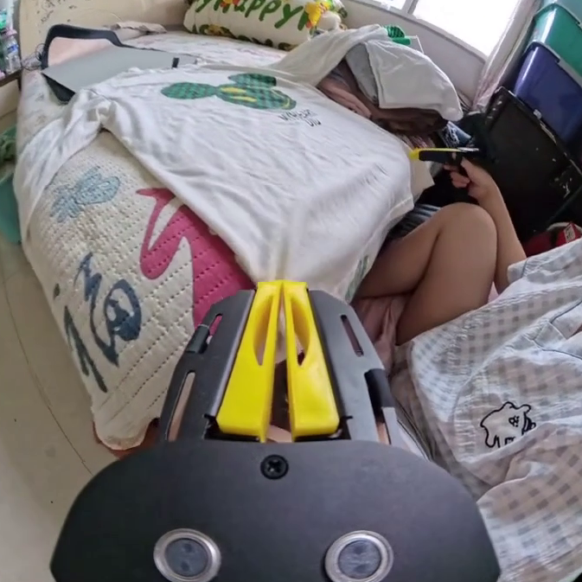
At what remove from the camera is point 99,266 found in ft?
0.499

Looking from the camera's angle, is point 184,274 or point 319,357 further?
point 184,274

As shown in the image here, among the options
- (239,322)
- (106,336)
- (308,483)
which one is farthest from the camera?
(106,336)

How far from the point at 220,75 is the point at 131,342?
571mm

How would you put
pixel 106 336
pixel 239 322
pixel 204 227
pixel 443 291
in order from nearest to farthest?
pixel 239 322
pixel 106 336
pixel 204 227
pixel 443 291

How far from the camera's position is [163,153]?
8.51 inches

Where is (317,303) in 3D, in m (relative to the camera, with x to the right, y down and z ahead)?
(0.011, 0.005, 0.104)

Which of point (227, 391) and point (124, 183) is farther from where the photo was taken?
point (124, 183)

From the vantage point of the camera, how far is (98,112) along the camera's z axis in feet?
0.735

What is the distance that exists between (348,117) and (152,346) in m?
0.519

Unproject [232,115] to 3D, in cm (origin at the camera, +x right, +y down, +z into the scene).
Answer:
(-8.4, -25.5, 29.2)

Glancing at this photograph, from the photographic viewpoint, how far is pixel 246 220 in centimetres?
19.4

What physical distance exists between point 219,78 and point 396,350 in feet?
2.266

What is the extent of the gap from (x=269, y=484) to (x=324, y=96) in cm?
63.7

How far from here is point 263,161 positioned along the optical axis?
0.808ft

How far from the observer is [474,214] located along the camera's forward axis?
37.3 centimetres

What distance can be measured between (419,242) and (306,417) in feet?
1.635

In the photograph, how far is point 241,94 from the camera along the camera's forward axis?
1.143 ft

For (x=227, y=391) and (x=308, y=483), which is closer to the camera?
(x=308, y=483)

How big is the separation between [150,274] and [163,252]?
0.067 feet

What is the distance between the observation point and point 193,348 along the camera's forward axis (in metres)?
0.082

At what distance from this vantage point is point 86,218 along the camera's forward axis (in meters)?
0.167

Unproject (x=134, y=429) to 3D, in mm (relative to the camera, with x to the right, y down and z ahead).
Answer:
(-124, 113, 153)
